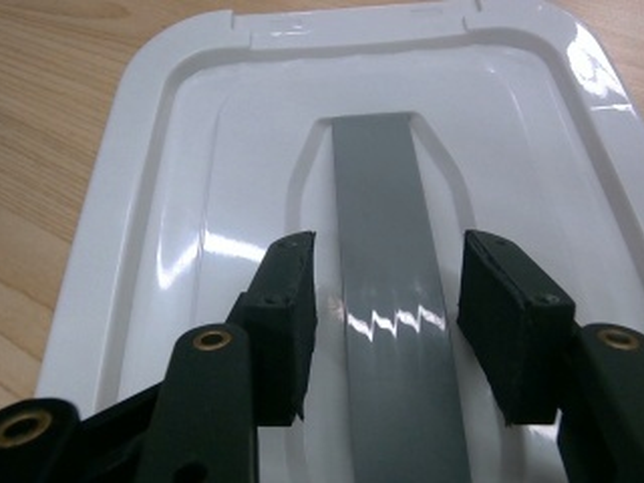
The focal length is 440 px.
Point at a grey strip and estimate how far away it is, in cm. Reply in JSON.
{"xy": [409, 443], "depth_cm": 9.3}
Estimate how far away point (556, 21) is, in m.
0.157
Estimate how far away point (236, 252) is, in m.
0.122
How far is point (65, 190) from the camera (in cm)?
14.4
